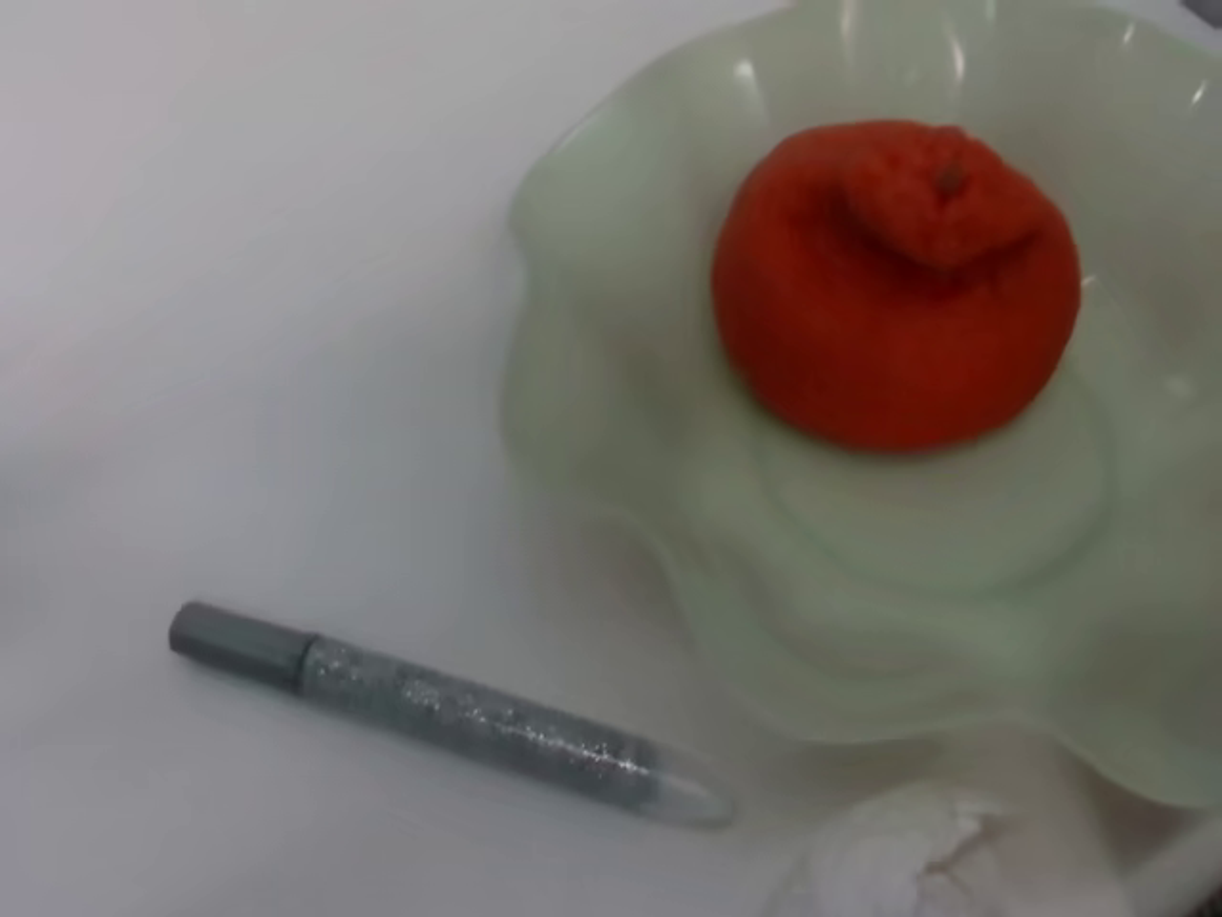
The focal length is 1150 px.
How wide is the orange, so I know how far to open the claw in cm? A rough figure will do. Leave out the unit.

9

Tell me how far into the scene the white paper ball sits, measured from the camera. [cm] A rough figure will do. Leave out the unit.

24

